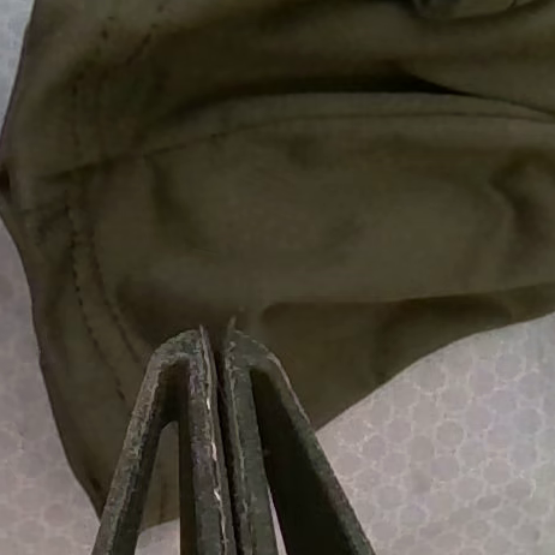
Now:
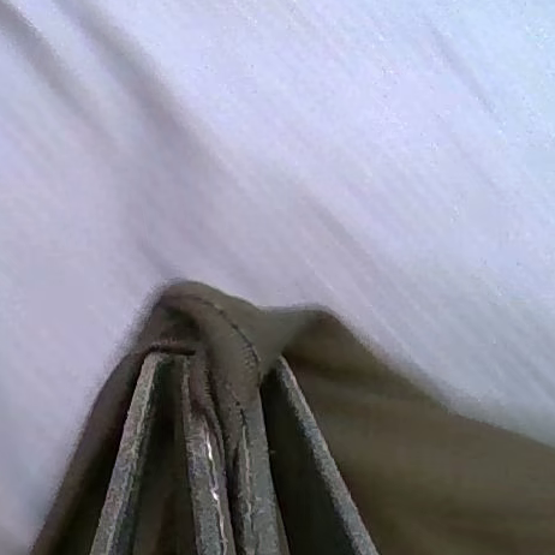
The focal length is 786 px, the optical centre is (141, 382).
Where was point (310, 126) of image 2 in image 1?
out of view
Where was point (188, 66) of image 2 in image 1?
out of view
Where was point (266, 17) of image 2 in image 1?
out of view
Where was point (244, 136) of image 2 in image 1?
out of view
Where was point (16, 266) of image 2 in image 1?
out of view
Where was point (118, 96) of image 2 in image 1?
out of view
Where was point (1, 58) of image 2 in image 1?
out of view
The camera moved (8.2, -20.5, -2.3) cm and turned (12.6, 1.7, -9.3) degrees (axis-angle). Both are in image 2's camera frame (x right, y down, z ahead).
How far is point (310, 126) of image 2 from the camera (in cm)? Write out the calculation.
Match in image 1: out of view, so can't triangulate
Depth ≈ 28.4 cm
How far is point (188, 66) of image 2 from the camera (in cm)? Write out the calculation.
Match in image 1: out of view, so can't triangulate
Depth ≈ 27.9 cm
